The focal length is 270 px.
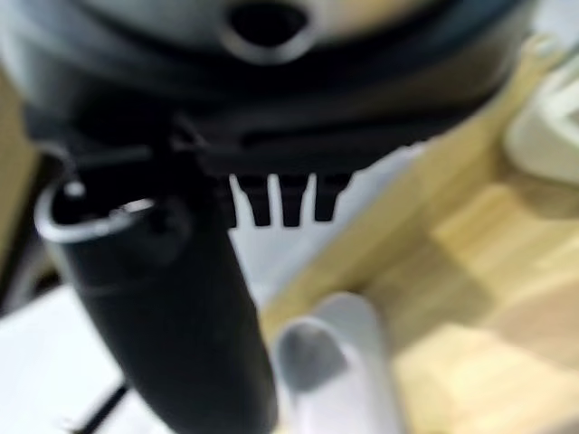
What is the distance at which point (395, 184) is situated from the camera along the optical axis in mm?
286

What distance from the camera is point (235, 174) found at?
0.067m

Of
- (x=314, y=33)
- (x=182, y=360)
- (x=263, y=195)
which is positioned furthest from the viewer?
(x=263, y=195)

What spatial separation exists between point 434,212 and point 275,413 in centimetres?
24.5

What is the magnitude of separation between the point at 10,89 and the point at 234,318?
0.188 metres

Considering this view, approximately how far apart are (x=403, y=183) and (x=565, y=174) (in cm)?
11.9

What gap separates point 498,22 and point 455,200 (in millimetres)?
250

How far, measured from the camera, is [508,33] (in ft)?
0.167

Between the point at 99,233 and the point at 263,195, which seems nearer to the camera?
the point at 99,233

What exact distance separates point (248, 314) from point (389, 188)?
0.814 ft

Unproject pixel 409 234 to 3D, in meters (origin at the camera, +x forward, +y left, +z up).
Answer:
(0.288, -0.127, -0.010)

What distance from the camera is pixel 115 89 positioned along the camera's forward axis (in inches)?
1.88

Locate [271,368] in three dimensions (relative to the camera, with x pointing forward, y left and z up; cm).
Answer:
(9.4, 0.6, -4.9)

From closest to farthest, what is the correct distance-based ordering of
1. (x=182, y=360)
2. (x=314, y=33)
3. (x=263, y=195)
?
(x=314, y=33), (x=182, y=360), (x=263, y=195)

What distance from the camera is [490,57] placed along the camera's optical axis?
2.08 inches

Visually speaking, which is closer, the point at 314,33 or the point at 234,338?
the point at 314,33

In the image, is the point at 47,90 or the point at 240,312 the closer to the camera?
the point at 47,90

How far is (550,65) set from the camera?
21.5cm

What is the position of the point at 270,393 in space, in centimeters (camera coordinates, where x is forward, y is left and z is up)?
(9.4, 0.6, -5.8)

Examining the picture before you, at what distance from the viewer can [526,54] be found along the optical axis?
0.219m

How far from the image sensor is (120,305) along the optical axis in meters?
0.061

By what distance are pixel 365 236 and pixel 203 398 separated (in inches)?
10.54

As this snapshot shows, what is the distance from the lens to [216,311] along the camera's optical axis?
6.7cm
